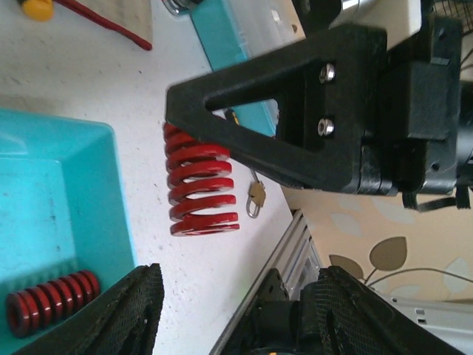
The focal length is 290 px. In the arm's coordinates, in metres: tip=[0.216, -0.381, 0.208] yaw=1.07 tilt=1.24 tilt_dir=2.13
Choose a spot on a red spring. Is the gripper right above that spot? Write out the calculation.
Red spring: at (197, 166)
Spot straight below the gripper: (24, 312)
Error right in the picture ~ -0.014 m (as if seen from straight overhead; perspective puts the point's pixel right of the landing spot)
Error up in the picture ~ 0.042 m
Picture right, in the arm's axes = (cos(yaw), sin(yaw)) = (cos(1.07), sin(1.07)) = (0.480, 0.877)
Picture up, in the arm's axes = (-sin(yaw), cos(yaw)) = (-0.877, 0.480)
Move = error right * picture right + error up * picture up = -0.014 * (0.480, 0.877) + 0.042 * (-0.877, 0.480) = (-0.044, 0.008) m
New position = tip + move = (0.216, -0.381) + (-0.044, 0.008) = (0.172, -0.373) m
Distance to move = sqrt((-0.044)**2 + 0.008**2) = 0.045 m
Lined up (within 0.02 m)? 0.045 >= 0.02, so no
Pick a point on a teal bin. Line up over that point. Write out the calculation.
Teal bin: at (64, 221)
Spot straight below the gripper: (24, 312)
Error right in the picture ~ 0.016 m
Error up in the picture ~ 0.074 m
Picture right, in the arm's axes = (cos(yaw), sin(yaw)) = (cos(1.07), sin(1.07)) = (0.480, 0.877)
Picture up, in the arm's axes = (-sin(yaw), cos(yaw)) = (-0.877, 0.480)
Move = error right * picture right + error up * picture up = 0.016 * (0.480, 0.877) + 0.074 * (-0.877, 0.480) = (-0.057, 0.050) m
New position = tip + move = (0.216, -0.381) + (-0.057, 0.050) = (0.159, -0.331) m
Distance to move = sqrt((-0.057)**2 + 0.050**2) = 0.076 m
Lined up before the move (within 0.02 m)? 0.076 >= 0.02, so no
